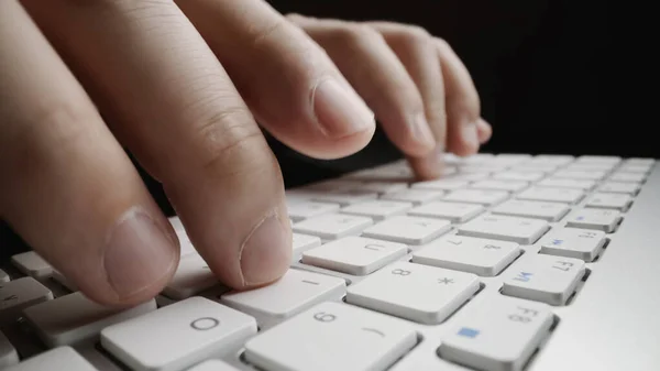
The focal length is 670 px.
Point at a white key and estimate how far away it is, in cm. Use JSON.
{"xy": [77, 318], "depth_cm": 8.6}
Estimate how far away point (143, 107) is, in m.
0.095
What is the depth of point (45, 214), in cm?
8.3
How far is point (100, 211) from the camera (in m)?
0.083
